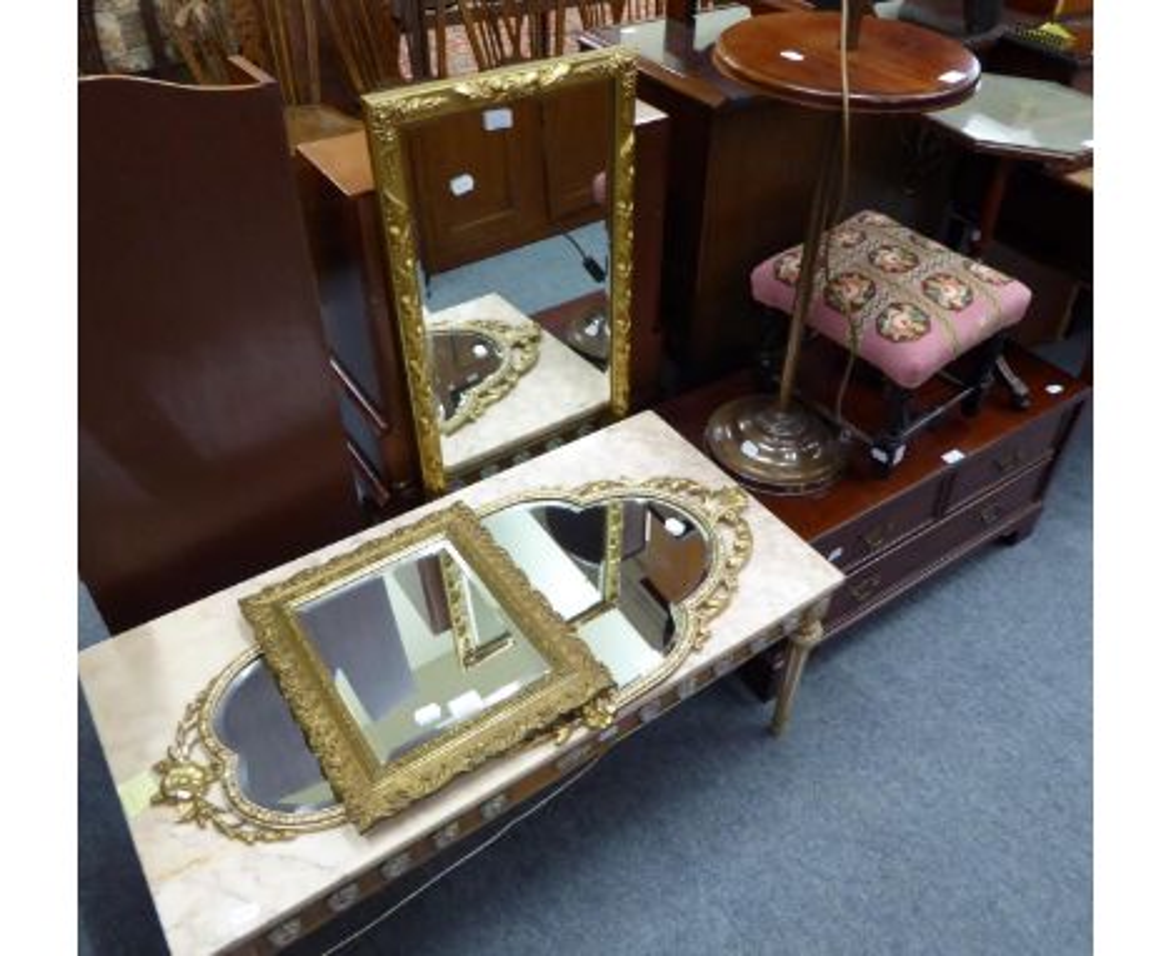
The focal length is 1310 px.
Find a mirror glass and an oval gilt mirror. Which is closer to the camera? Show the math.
Mirror glass: at (511, 251), depth ≈ 184.4 cm
Oval gilt mirror: at (461, 639), depth ≈ 167.4 cm
Compare the depths: 167.4 < 184.4
Answer: oval gilt mirror
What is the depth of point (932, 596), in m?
2.312
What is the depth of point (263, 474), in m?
1.725
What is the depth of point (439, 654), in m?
1.661
